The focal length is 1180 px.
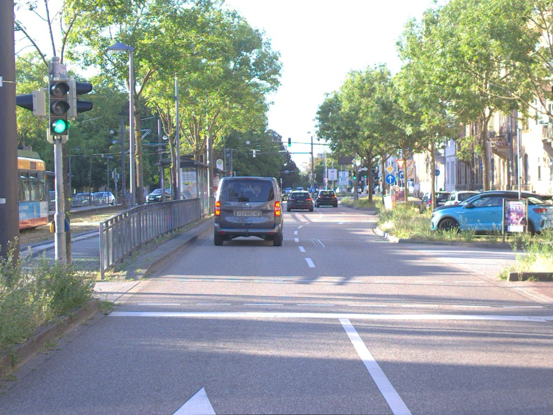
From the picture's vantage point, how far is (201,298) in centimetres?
1679

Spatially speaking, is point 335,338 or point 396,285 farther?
point 396,285

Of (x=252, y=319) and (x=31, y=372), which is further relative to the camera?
(x=252, y=319)

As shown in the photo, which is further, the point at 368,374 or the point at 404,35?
the point at 404,35

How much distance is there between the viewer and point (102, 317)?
561 inches

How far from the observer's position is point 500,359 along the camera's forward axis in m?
10.9

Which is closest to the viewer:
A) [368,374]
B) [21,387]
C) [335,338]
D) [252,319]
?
[21,387]

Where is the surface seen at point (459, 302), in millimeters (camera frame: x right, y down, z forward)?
(2546, 1318, 16501)

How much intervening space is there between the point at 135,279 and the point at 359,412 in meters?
12.2

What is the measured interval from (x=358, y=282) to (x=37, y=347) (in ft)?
32.8

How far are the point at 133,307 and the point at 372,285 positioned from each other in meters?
5.12

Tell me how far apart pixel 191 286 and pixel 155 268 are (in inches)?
111

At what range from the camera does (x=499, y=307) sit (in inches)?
626

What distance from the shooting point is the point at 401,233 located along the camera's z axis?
124 feet

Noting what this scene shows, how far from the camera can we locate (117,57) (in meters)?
29.8

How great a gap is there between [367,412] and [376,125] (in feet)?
210

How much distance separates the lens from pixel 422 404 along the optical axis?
866cm

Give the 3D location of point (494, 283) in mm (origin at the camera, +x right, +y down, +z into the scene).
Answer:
(3645, 1260, 19822)

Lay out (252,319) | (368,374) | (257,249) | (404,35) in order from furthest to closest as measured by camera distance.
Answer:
(404,35), (257,249), (252,319), (368,374)

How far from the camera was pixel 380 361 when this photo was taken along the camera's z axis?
1084 centimetres

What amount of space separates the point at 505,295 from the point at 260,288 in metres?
3.77

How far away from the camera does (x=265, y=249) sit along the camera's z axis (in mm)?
29858

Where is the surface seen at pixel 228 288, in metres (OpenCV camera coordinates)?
(-0.75, 1.26, 18.63)
